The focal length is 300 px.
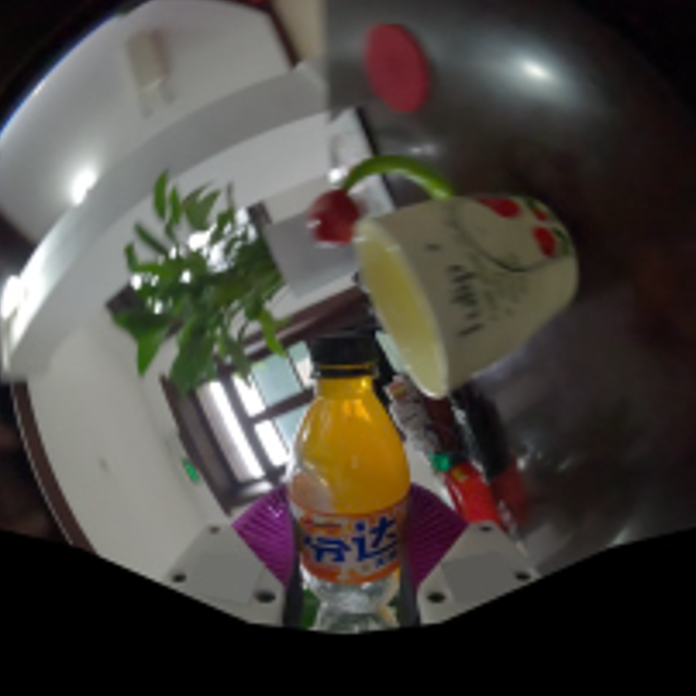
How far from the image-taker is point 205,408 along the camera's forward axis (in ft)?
12.404

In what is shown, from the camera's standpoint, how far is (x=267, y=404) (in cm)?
382.5

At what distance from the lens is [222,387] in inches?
149.91

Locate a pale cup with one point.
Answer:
[470,277]

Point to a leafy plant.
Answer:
[201, 287]

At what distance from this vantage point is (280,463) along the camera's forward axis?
12.415 ft

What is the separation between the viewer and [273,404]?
382.9 centimetres

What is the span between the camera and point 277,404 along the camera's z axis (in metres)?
3.831

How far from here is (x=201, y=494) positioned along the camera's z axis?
134.43 inches

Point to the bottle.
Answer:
(349,470)
